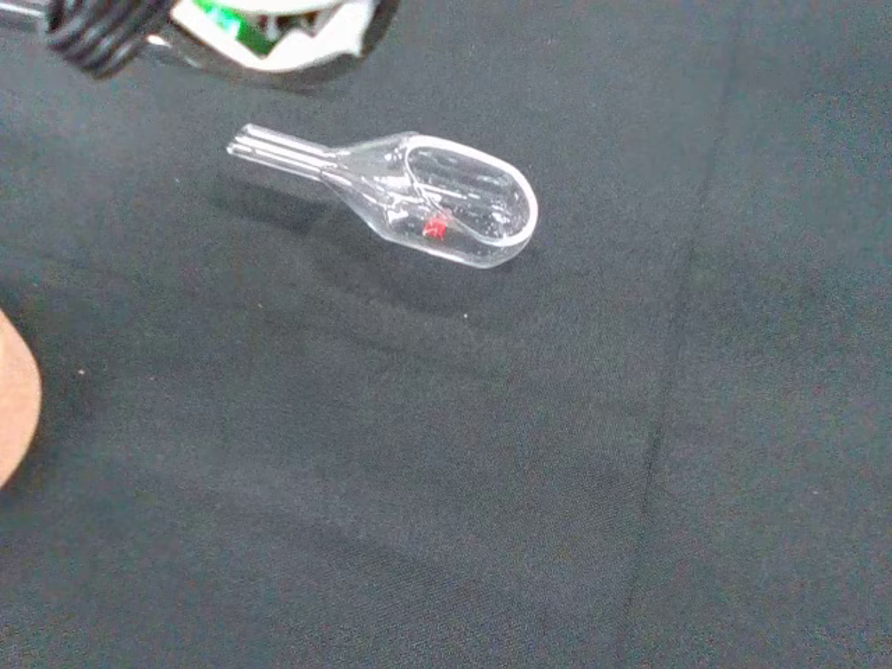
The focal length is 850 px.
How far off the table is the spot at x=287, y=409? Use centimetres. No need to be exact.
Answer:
about 0 centimetres
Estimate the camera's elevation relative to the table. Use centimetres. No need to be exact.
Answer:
about 23 centimetres
